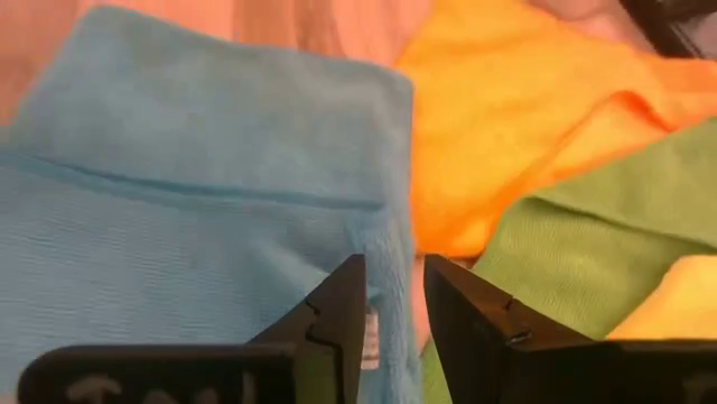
**Give the two-axis move, ignoring depth, that centers the gripper on the small white woven label located at (370, 357). Round it. Answer in a sentence.**
Aligning the claw with the small white woven label located at (370, 357) in the gripper frame takes 1 cm to the left and 6 cm down.

**What's the range from the camera to the blue towel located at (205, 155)? Round it. Answer in a sentence.**
The picture puts the blue towel at a depth of 19 cm.

**For the fingers to point straight at the blue towel, how much horizontal and vertical travel is needed? Round it. Answer in a sentence.**
Centering the claw on the blue towel means moving it 9 cm to the left and 1 cm up.

